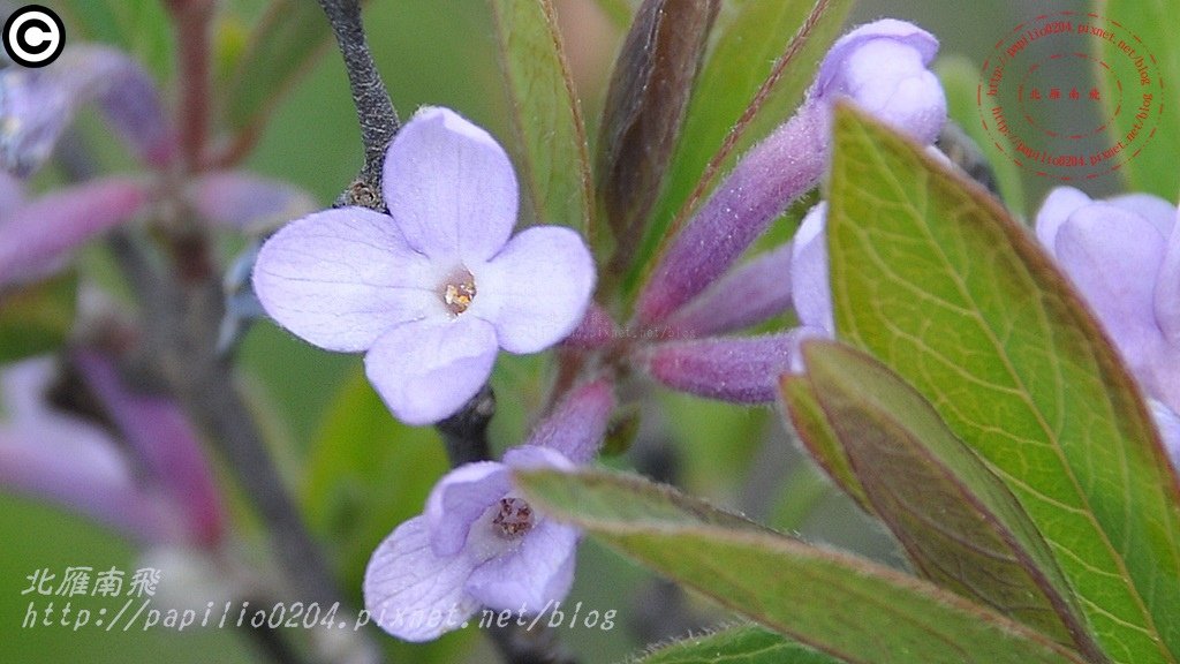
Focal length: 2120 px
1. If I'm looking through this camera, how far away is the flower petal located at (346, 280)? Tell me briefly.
0.124 m, roughly.
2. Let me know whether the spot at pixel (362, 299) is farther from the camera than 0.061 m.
Yes
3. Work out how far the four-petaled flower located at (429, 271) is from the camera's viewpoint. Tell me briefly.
It's about 0.127 m away.
